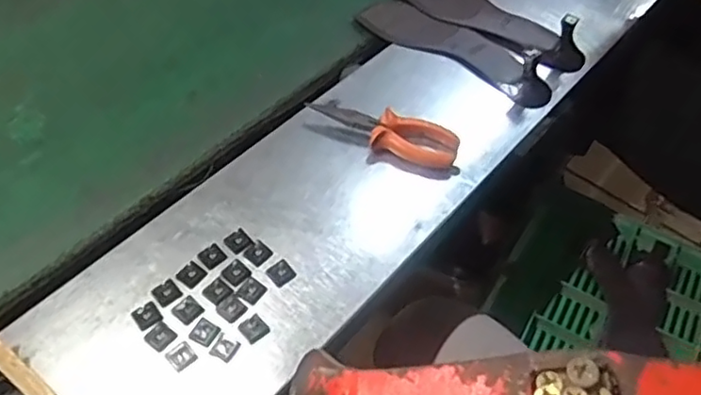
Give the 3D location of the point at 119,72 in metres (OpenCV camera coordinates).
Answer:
(-0.252, -0.137, 0.712)

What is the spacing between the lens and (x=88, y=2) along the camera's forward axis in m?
0.813

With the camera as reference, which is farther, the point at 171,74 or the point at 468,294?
the point at 468,294

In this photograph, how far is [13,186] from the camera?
62.5 centimetres

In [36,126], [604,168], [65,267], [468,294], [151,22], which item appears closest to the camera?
[65,267]

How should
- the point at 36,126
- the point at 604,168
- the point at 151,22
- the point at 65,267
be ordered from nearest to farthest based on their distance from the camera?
the point at 65,267 → the point at 36,126 → the point at 151,22 → the point at 604,168

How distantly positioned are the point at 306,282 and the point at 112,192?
21.5 centimetres

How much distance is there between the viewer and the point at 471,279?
3.876 feet

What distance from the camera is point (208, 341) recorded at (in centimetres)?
51.0

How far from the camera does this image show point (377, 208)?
0.598 meters

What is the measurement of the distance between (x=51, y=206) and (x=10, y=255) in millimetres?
55

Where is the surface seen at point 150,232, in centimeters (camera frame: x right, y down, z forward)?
(-17.6, 3.0, 57.9)

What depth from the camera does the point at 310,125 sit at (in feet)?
2.145

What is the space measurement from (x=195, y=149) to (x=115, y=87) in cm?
12.6

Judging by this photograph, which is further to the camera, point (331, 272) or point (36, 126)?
point (36, 126)

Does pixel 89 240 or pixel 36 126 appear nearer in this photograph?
pixel 89 240

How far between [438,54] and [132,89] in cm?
33.7

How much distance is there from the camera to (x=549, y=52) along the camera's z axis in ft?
2.329

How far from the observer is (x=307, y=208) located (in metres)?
0.595

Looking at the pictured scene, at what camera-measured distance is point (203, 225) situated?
1.911ft

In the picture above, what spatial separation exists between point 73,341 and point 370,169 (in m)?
0.294

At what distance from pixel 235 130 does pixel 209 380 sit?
0.274 m

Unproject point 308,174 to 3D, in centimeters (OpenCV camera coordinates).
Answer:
(-4.0, -2.2, 62.0)
